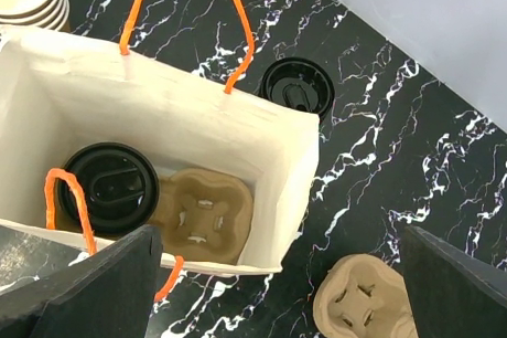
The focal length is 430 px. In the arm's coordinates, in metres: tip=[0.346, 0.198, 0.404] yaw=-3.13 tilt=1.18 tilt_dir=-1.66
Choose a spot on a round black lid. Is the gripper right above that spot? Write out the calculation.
Round black lid: at (295, 84)
Spot straight below the gripper: (202, 289)
Offset right in the picture ≈ 0.099 m
Offset up in the picture ≈ 0.245 m
Picture right, in the arm's axes = (cos(yaw), sin(yaw)) = (cos(-3.13), sin(-3.13)) = (-1.000, -0.012)
Picture up, in the arm's axes = (-sin(yaw), cos(yaw)) = (0.012, -1.000)
Move = offset right * picture right + offset up * picture up = 0.099 * (-1.000, -0.012) + 0.245 * (0.012, -1.000) = (-0.096, -0.246) m
New position = tip + move = (0.346, 0.198) + (-0.096, -0.246) = (0.250, -0.048) m
Length of the move = sqrt((-0.096)^2 + (-0.246)^2) = 0.264 m
Lined up (within 0.02 m)? 0.264 >= 0.02, so no
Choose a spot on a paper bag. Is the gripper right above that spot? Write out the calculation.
Paper bag: at (57, 93)
Spot straight below the gripper: (202, 289)
Offset right in the picture ≈ -0.131 m
Offset up in the picture ≈ 0.137 m
Picture right, in the arm's axes = (cos(yaw), sin(yaw)) = (cos(-3.13), sin(-3.13)) = (-1.000, -0.012)
Picture up, in the arm's axes = (-sin(yaw), cos(yaw)) = (0.012, -1.000)
Move = offset right * picture right + offset up * picture up = -0.131 * (-1.000, -0.012) + 0.137 * (0.012, -1.000) = (0.133, -0.135) m
New position = tip + move = (0.346, 0.198) + (0.133, -0.135) = (0.479, 0.063) m
Length of the move = sqrt(0.133^2 + (-0.135)^2) = 0.190 m
Lined up (within 0.02 m)? 0.190 >= 0.02, so no
